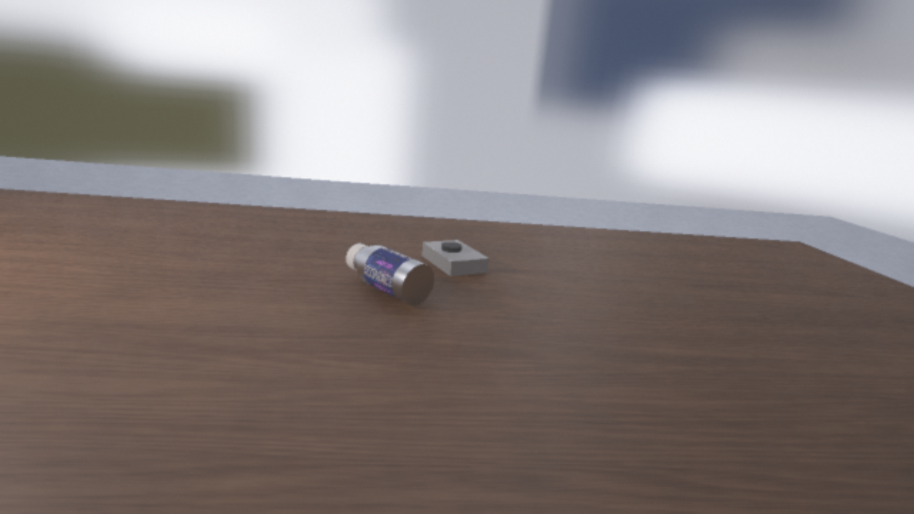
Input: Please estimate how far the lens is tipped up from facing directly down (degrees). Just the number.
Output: 72
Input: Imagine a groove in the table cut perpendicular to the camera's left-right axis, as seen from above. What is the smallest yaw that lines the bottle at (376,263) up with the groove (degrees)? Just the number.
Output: 47
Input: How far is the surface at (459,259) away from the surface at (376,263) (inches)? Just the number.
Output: 5
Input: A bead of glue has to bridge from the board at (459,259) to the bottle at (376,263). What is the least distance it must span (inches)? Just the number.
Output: 3
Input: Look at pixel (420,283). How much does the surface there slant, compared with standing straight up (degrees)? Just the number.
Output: 0
